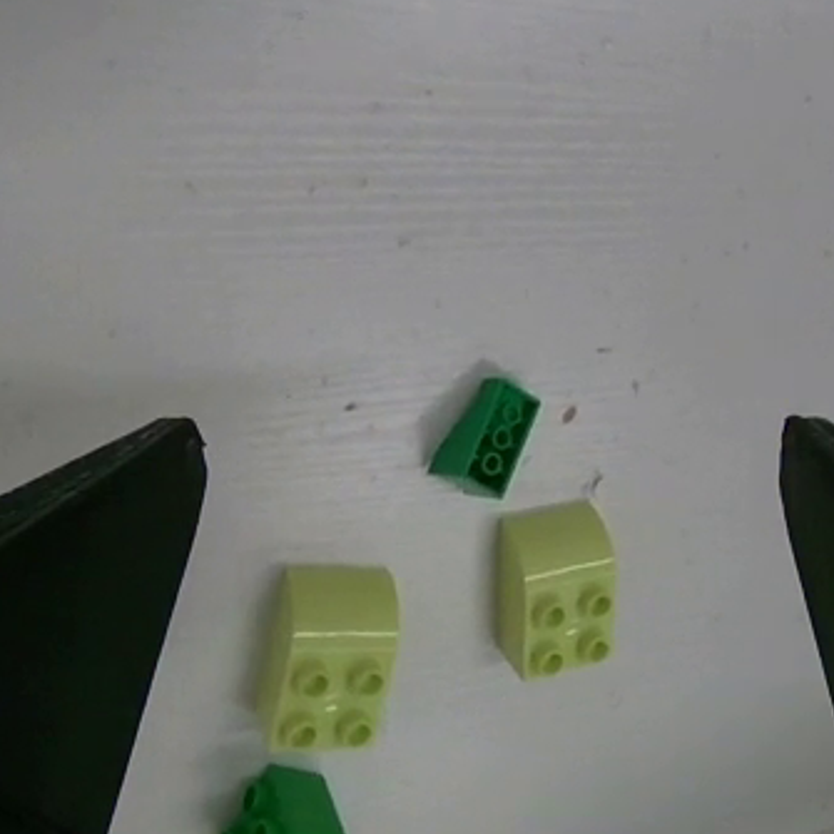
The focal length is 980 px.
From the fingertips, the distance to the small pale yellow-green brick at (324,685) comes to fifteen centimetres.
